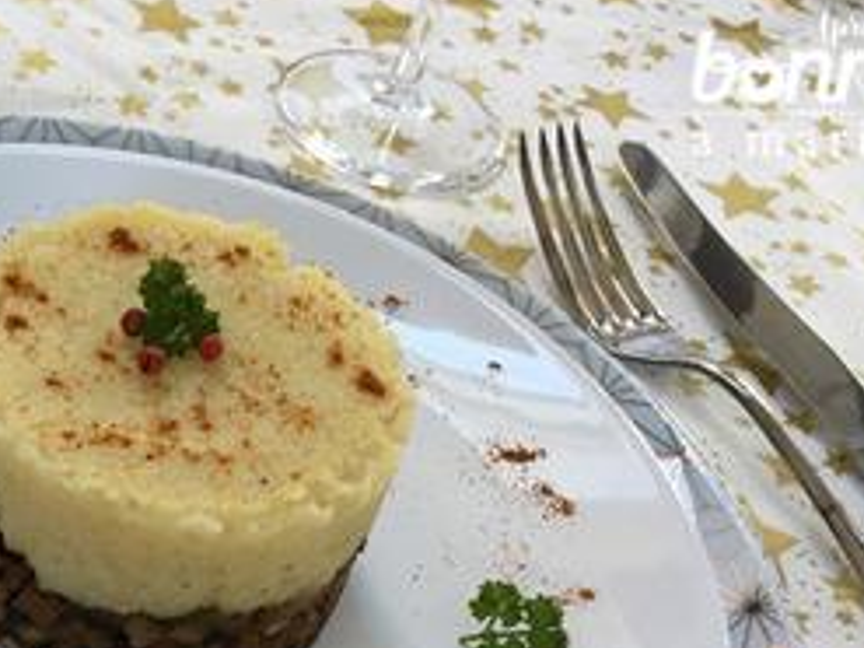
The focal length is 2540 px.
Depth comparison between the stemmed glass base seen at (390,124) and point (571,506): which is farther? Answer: The stemmed glass base seen at (390,124).
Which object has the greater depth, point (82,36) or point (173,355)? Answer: Point (82,36).
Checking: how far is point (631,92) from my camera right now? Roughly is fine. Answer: Roughly 77 cm.
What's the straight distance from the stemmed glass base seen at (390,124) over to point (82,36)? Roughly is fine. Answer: Roughly 9 cm.
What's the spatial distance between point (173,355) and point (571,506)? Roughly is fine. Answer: Roughly 11 cm.
